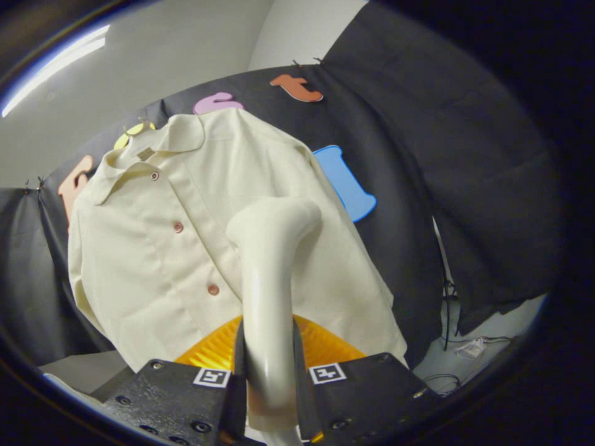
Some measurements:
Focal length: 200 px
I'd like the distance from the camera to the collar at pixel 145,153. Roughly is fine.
Close to 9 inches.

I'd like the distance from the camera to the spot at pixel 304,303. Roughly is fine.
Close to 8 inches.

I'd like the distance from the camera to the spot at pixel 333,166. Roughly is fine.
Close to 26 inches.

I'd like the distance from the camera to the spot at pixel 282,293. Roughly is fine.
Close to 5 inches.

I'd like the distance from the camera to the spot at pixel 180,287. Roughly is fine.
Close to 8 inches.

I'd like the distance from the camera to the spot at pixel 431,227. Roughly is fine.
Close to 27 inches.

